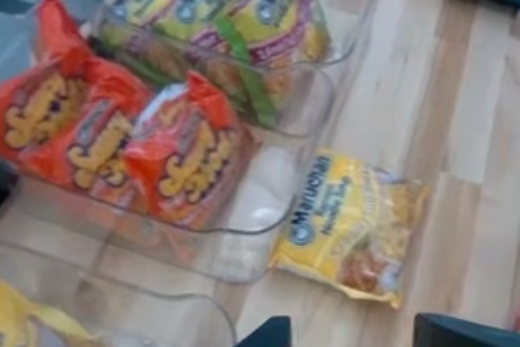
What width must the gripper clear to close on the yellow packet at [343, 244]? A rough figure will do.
0.10m
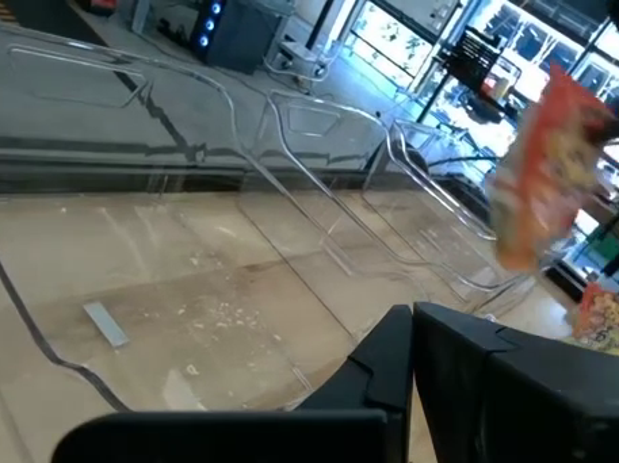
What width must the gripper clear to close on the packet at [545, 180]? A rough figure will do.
0.06m
